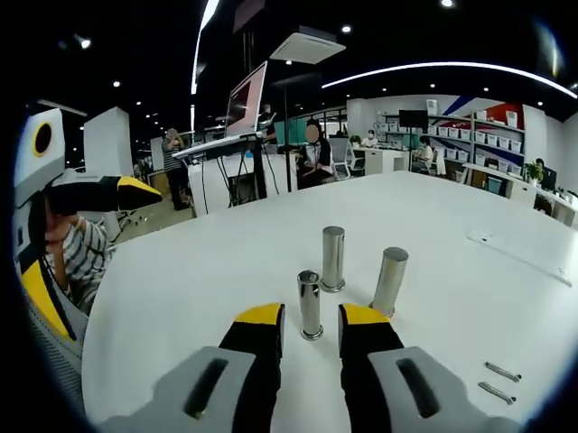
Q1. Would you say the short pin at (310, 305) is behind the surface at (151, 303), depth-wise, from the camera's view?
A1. Nope

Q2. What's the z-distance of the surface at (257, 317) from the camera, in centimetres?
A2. 8.5 centimetres

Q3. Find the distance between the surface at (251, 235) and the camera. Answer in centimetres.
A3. 30.6 centimetres

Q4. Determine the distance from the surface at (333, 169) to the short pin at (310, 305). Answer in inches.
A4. 91.9 inches

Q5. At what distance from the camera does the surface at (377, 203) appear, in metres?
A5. 0.421 metres

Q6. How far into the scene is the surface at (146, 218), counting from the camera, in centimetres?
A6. 258.4 centimetres

